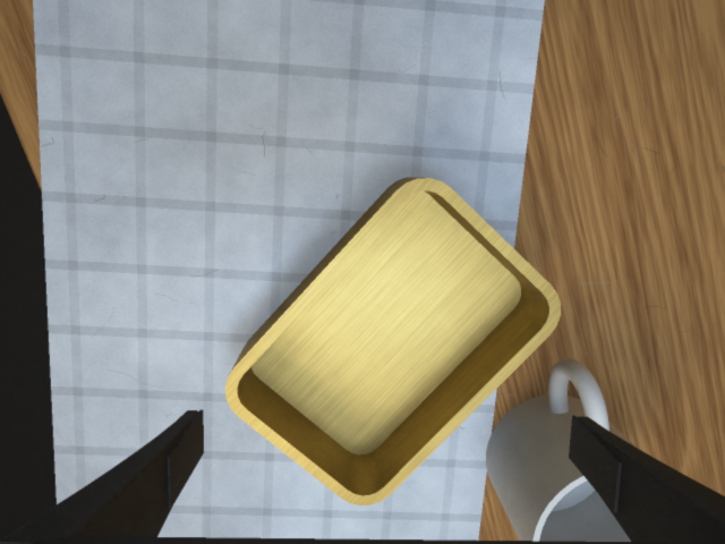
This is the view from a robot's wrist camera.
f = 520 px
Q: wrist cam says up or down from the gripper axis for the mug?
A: down
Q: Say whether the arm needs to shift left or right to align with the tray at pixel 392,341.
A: right
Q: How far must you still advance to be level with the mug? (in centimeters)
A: 11 cm
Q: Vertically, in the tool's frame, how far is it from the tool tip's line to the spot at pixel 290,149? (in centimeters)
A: 8 cm up
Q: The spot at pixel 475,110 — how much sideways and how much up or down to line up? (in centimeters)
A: 6 cm right, 10 cm up
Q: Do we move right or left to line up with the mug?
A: right
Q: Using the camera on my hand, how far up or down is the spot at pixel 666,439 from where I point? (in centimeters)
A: 9 cm down
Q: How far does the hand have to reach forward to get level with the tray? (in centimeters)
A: 16 cm
